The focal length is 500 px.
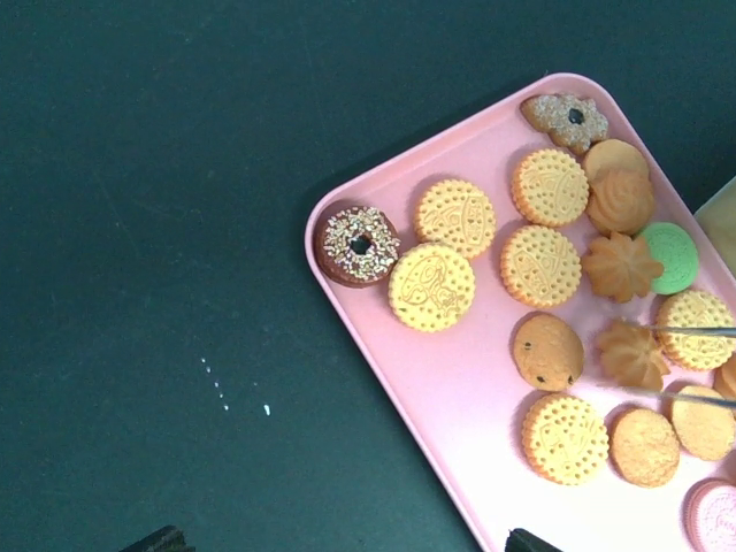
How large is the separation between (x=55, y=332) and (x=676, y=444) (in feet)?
1.110

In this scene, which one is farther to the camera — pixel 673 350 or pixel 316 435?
pixel 673 350

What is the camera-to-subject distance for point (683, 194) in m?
0.331

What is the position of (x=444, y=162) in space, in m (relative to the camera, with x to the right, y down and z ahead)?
(0.044, -0.066, 0.296)

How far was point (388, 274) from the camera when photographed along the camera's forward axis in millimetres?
263

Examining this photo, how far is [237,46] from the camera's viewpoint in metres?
0.288

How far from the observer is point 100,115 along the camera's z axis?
264 millimetres

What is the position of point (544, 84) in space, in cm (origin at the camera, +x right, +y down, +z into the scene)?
(10.7, -11.7, 31.0)

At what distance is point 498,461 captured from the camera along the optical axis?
27.0cm

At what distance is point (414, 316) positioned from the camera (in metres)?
0.264

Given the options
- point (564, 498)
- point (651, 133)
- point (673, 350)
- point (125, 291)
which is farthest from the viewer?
point (651, 133)

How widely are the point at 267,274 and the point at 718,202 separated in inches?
10.81

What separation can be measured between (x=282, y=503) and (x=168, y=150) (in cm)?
19.5

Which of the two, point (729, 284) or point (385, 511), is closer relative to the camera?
point (385, 511)

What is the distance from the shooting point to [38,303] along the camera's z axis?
24.0 centimetres

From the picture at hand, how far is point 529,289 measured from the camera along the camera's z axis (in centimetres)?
28.1

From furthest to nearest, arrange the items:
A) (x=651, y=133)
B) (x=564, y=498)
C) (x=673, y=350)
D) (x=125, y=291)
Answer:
(x=651, y=133)
(x=673, y=350)
(x=564, y=498)
(x=125, y=291)

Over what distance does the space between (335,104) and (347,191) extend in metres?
0.059

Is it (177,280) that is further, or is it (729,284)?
(729,284)

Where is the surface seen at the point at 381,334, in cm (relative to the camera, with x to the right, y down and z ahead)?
(0.7, 3.1, 26.9)

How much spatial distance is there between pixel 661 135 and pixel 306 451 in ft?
0.988

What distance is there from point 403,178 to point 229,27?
13.5 cm

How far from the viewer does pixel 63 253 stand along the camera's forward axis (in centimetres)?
24.7
